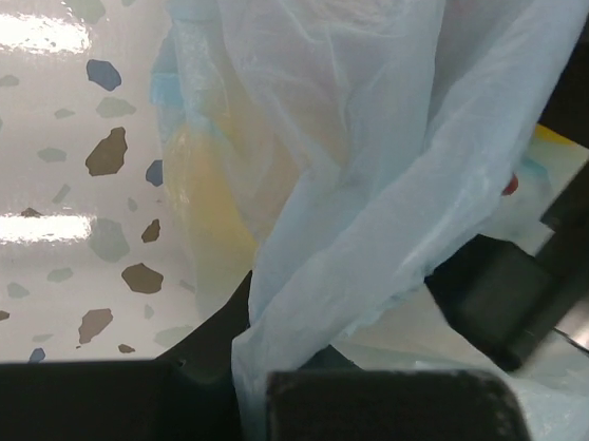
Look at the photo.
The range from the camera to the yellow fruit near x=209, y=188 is 0.208m.
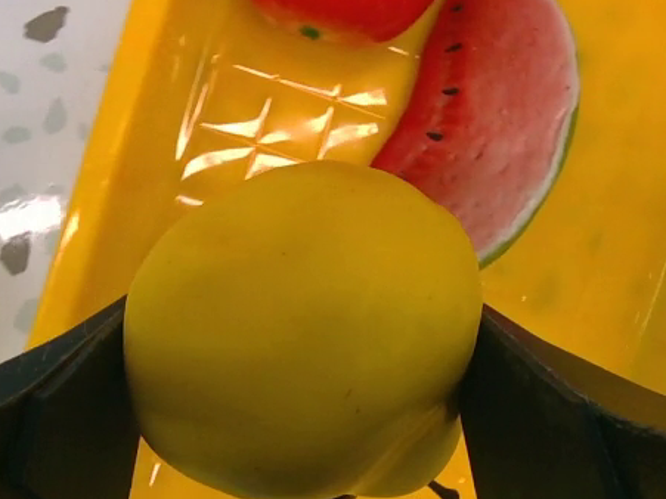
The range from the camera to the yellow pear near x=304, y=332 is 0.100m.
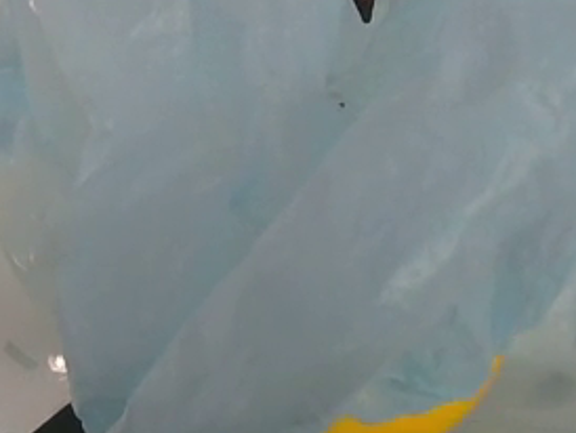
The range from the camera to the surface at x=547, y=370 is 0.287m.
